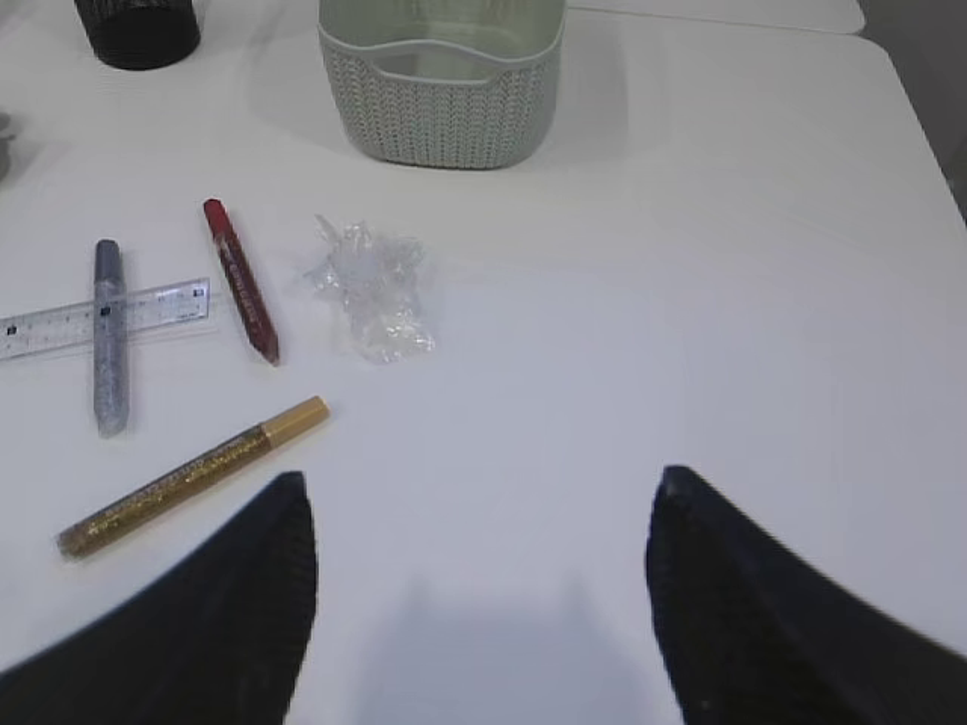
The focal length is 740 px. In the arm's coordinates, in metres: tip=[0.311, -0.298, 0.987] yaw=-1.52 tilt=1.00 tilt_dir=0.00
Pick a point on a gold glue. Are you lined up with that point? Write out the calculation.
Gold glue: pixel (188, 478)
Where the gripper would land if lowered straight down: (432, 687)
Error right in the image ≈ -0.116 m
Error up in the image ≈ 0.091 m
Image right, in the arm's axes = (cos(yaw), sin(yaw)) = (cos(-1.52), sin(-1.52)) = (0.051, -0.999)
Image up, in the arm's axes = (-sin(yaw), cos(yaw)) = (0.999, 0.051)
Move = error right * image right + error up * image up = -0.116 * (0.051, -0.999) + 0.091 * (0.999, 0.051) = (0.085, 0.121) m
Goal = tip + move = (0.311, -0.298) + (0.085, 0.121) = (0.396, -0.177) m
Distance to move = sqrt(0.085^2 + 0.121^2) = 0.148 m
Lined up (within 0.02 m)? 0.148 >= 0.02, so no
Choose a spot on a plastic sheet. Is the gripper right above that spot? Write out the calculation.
Plastic sheet: pixel (370, 281)
Where the gripper would land if lowered straight down: (432, 687)
Error right in the image ≈ -0.040 m
Error up in the image ≈ 0.222 m
Image right, in the arm's axes = (cos(yaw), sin(yaw)) = (cos(-1.52), sin(-1.52)) = (0.051, -0.999)
Image up, in the arm's axes = (-sin(yaw), cos(yaw)) = (0.999, 0.051)
Move = error right * image right + error up * image up = -0.040 * (0.051, -0.999) + 0.222 * (0.999, 0.051) = (0.220, 0.051) m
Goal = tip + move = (0.311, -0.298) + (0.220, 0.051) = (0.531, -0.247) m
Distance to move = sqrt(0.220^2 + 0.051^2) = 0.226 m
Lined up (within 0.02 m)? 0.226 >= 0.02, so no
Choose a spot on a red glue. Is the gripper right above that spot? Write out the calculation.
Red glue: pixel (240, 281)
Where the gripper would land if lowered straight down: (432, 687)
Error right in the image ≈ -0.111 m
Error up in the image ≈ 0.211 m
Image right, in the arm's axes = (cos(yaw), sin(yaw)) = (cos(-1.52), sin(-1.52)) = (0.051, -0.999)
Image up, in the arm's axes = (-sin(yaw), cos(yaw)) = (0.999, 0.051)
Move = error right * image right + error up * image up = -0.111 * (0.051, -0.999) + 0.211 * (0.999, 0.051) = (0.205, 0.122) m
Goal = tip + move = (0.311, -0.298) + (0.205, 0.122) = (0.516, -0.176) m
Distance to move = sqrt(0.205^2 + 0.122^2) = 0.239 m
Lined up (within 0.02 m)? 0.239 >= 0.02, so no
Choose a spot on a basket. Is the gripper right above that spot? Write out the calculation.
Basket: pixel (443, 82)
Where the gripper would land if lowered straight down: (432, 687)
Error right in the image ≈ -0.001 m
Error up in the image ≈ 0.318 m
Image right, in the arm's axes = (cos(yaw), sin(yaw)) = (cos(-1.52), sin(-1.52)) = (0.051, -0.999)
Image up, in the arm's axes = (-sin(yaw), cos(yaw)) = (0.999, 0.051)
Move = error right * image right + error up * image up = -0.001 * (0.051, -0.999) + 0.318 * (0.999, 0.051) = (0.318, 0.017) m
Goal = tip + move = (0.311, -0.298) + (0.318, 0.017) = (0.629, -0.281) m
Distance to move = sqrt(0.318^2 + 0.017^2) = 0.318 m
Lined up (within 0.02 m)? 0.318 >= 0.02, so no
